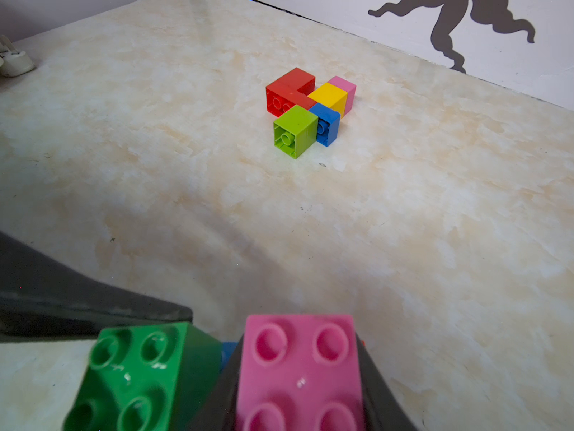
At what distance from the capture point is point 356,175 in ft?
0.832

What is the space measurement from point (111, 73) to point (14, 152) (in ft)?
0.516

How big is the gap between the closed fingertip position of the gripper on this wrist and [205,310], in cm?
11.5

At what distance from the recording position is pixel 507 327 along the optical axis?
0.575 ft

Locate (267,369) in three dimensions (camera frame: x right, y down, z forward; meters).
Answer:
(-0.005, 0.038, 0.066)

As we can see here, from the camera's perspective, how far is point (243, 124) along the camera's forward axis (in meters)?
0.297

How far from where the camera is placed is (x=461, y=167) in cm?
25.8

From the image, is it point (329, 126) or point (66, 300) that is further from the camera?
point (329, 126)

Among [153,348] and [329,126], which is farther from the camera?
[329,126]

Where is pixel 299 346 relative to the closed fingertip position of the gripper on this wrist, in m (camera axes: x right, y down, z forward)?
(-0.002, -0.014, -0.030)

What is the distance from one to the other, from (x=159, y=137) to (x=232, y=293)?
0.654 ft

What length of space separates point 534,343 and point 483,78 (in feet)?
1.294

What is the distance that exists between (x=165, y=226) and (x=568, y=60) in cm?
56.2

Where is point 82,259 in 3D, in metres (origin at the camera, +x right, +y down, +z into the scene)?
(-0.169, 0.034, 0.211)

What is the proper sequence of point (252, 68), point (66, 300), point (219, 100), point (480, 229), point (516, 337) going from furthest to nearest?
point (252, 68) > point (219, 100) > point (480, 229) > point (516, 337) > point (66, 300)

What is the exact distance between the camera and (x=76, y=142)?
283 millimetres

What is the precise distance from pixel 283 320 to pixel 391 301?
148mm

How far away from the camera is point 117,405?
0.076m

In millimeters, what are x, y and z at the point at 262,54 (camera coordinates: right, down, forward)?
(-40, -243, 385)

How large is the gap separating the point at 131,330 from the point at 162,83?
0.355 metres

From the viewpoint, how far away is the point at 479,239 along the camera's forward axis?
0.696 ft

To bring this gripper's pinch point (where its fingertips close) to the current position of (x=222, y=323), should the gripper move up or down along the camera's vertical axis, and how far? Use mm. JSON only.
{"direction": "down", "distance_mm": 26}

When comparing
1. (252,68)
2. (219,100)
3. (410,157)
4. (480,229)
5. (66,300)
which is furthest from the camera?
(252,68)

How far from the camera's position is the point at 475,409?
0.152 metres

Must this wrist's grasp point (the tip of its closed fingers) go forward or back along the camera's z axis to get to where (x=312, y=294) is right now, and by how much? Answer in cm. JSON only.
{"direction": "forward", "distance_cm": 9.5}

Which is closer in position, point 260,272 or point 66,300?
point 66,300

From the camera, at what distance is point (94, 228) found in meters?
0.225
